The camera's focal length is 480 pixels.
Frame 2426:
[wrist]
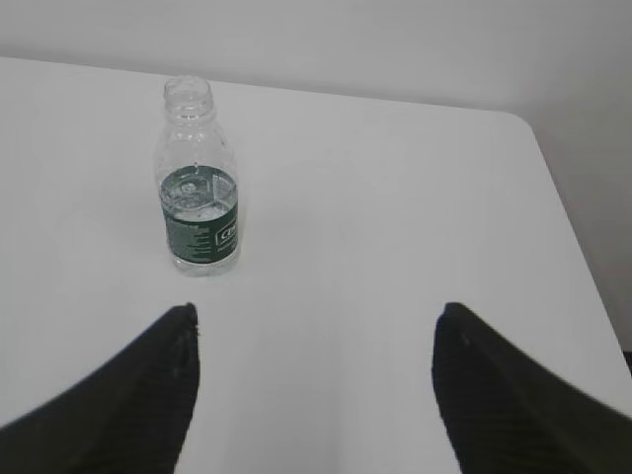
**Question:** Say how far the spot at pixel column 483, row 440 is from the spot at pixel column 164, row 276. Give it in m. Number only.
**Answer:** 0.361

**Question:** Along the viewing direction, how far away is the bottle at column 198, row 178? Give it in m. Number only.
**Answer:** 0.337

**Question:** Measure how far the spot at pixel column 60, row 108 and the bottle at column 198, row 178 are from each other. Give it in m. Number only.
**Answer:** 0.288

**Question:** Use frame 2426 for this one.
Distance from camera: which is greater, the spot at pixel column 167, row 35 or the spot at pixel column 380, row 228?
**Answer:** spot at pixel column 167, row 35

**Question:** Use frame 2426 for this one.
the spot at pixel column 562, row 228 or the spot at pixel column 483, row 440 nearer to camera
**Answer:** spot at pixel column 483, row 440

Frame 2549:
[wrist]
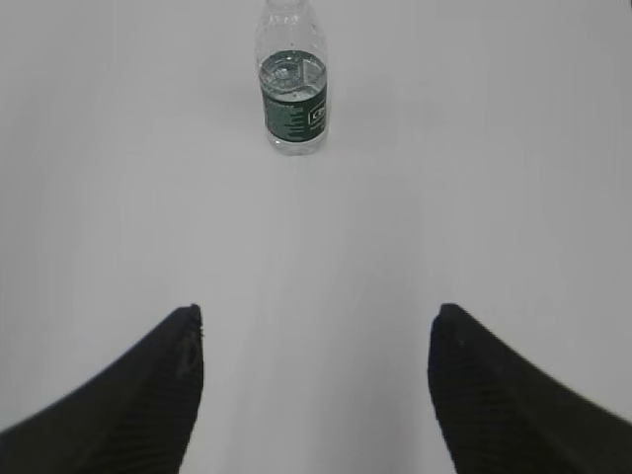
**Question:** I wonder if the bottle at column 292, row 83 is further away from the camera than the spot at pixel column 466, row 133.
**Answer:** no

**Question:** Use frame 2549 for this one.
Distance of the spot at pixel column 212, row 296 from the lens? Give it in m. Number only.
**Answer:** 0.404

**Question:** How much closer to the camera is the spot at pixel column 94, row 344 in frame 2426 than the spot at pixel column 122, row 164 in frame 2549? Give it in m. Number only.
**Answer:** 0.100

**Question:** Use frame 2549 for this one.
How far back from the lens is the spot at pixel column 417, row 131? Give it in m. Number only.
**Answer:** 0.481

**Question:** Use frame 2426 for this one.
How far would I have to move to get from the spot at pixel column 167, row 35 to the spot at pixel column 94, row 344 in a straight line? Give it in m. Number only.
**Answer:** 0.372

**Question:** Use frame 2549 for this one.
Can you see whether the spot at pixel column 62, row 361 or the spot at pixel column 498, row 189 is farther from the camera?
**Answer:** spot at pixel column 498, row 189

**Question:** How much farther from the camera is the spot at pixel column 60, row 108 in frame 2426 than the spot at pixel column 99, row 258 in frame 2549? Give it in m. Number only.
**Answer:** 0.106

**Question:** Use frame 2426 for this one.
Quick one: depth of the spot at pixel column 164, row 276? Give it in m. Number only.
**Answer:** 0.410

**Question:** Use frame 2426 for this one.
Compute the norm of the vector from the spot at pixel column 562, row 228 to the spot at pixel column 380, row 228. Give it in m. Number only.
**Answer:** 0.191

